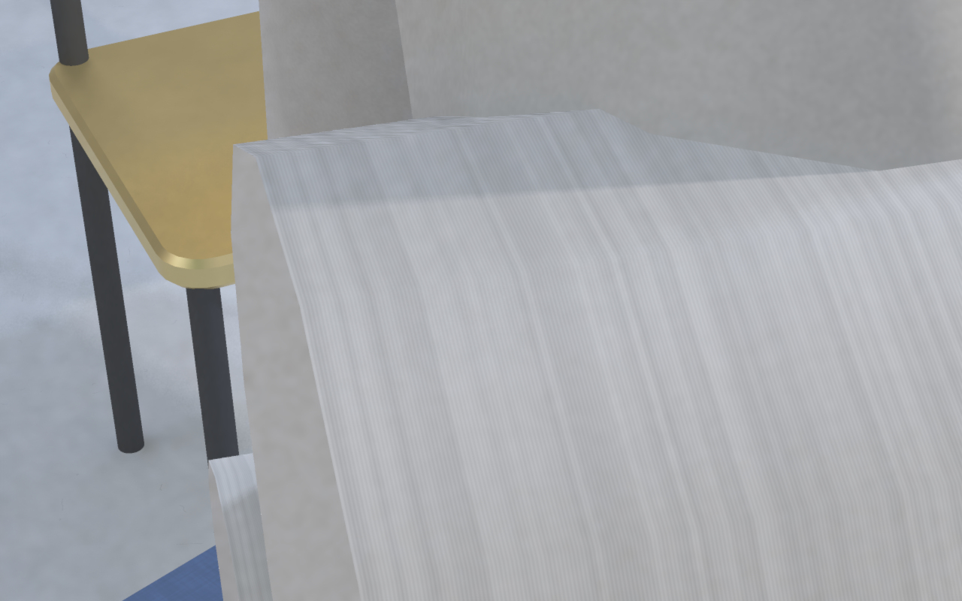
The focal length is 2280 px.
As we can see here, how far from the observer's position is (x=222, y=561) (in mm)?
623

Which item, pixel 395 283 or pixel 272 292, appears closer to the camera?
pixel 395 283

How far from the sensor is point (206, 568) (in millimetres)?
838

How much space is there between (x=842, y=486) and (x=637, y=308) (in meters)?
0.021

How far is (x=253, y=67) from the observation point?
6.999 feet

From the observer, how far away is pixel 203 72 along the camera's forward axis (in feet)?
6.985

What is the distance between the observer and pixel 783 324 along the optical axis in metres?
0.178

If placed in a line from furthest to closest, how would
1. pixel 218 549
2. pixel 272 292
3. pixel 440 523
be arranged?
pixel 218 549, pixel 272 292, pixel 440 523

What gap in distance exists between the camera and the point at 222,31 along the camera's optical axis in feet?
7.212

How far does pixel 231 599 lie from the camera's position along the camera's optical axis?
1.975 feet

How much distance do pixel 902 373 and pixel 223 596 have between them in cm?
49.6

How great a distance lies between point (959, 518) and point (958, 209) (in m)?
0.027

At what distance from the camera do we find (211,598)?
0.824 meters

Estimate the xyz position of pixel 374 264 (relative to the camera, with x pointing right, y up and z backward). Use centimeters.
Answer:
(-0.8, 0.3, -18.0)

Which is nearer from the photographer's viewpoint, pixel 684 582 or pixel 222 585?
pixel 684 582

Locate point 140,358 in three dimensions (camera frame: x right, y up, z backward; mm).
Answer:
(-381, -65, -2548)

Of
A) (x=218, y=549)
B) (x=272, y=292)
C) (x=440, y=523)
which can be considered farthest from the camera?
(x=218, y=549)

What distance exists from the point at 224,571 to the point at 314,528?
1.430 feet

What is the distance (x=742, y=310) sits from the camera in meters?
0.178

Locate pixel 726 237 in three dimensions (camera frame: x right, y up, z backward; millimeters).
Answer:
(20, 5, -182)

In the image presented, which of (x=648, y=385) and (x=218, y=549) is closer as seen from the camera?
(x=648, y=385)

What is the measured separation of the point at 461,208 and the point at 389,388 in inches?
0.83

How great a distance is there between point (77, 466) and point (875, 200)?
225.6 cm
